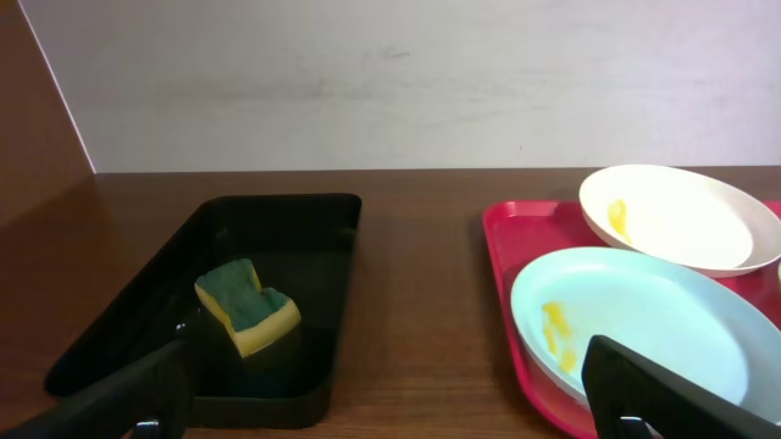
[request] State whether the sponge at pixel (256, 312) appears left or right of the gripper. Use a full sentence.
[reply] From the hand's current position, the sponge at pixel (256, 312) is to the left.
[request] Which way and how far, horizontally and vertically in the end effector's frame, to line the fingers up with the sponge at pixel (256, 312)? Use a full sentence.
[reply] To line the gripper up with the sponge at pixel (256, 312) in its own frame, it should move 0.109m to the left and 0.137m down.
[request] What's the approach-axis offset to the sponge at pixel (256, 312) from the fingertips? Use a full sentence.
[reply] In the gripper's forward direction, the gap from the tips to the sponge at pixel (256, 312) measures 0.185m.
